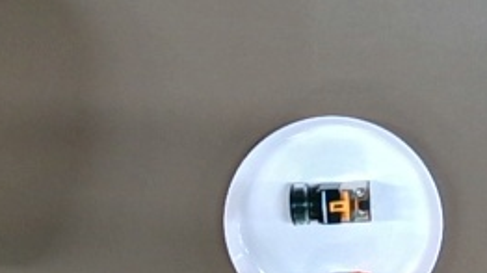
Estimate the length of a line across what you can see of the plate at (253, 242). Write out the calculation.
Real span: about 18.5 cm
Opposite edges: (223, 222), (443, 222)
Span in the image = 443 - 223 = 220 px
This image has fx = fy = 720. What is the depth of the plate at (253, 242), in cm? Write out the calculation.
Depth = focal length * real span / span in the image = 720 * 18.5 / 220 = 60.5 cm
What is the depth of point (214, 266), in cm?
63.7
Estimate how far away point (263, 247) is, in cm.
62.2
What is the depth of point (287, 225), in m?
0.620
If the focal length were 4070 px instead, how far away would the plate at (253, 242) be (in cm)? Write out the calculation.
Depth = focal length * real span / span in the image = 4070 * 18.5 / 220 = 342.2 cm
